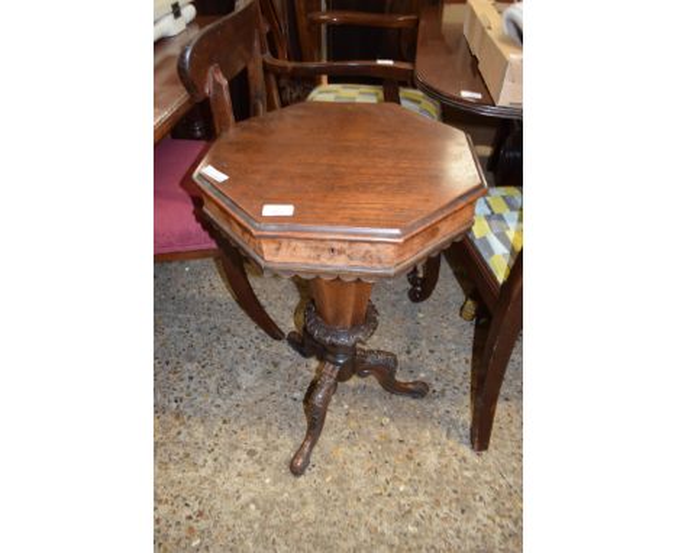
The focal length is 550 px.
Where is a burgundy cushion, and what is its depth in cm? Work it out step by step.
Pixel: (177, 197)
Edges: (173, 139), (178, 252)
Size in pixels = √((178 - 173)² + (252 - 139)²) = 113 px
True size ≈ 25.5 cm
Depth = focal length × true size / size in pixels = 550 × 25.5 / 113 = 124.1 cm
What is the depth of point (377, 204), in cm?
85.9
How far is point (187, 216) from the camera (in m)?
1.224
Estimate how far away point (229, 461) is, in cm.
127.4
